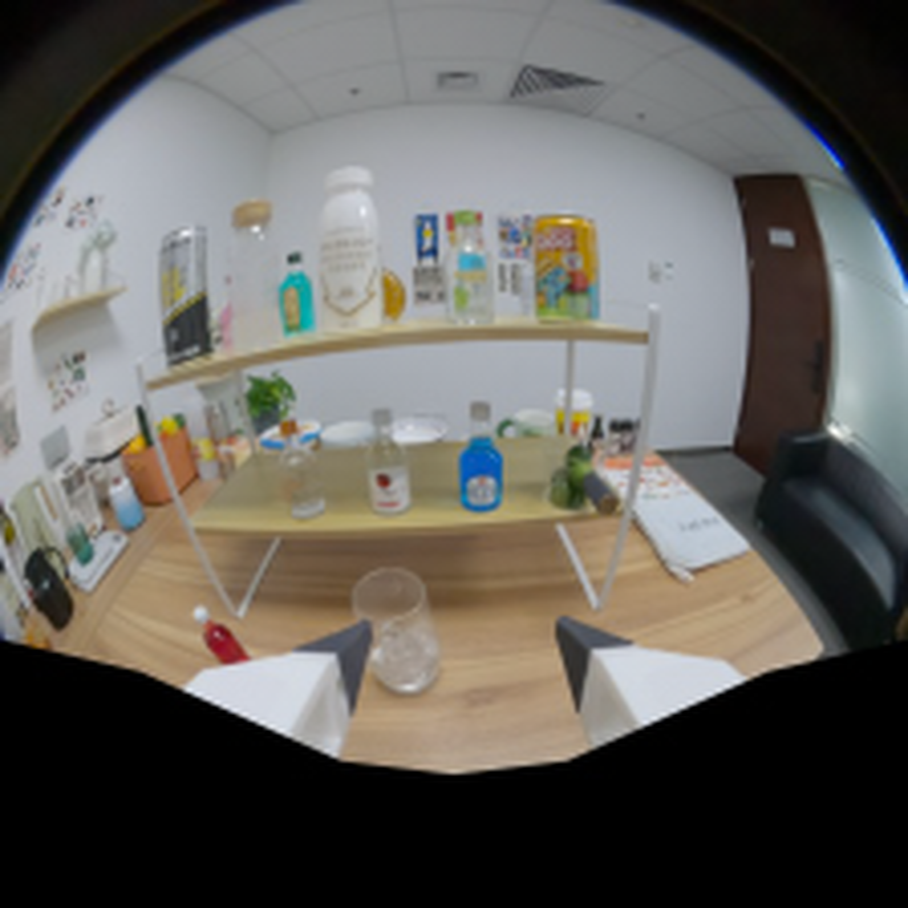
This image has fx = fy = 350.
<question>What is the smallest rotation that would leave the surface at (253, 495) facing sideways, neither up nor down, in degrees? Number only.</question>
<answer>90</answer>
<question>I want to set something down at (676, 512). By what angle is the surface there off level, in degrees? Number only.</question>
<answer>2</answer>
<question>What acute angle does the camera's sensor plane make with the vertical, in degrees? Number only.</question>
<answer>24</answer>
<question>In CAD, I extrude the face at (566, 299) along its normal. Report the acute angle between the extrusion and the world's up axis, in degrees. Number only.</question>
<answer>84</answer>
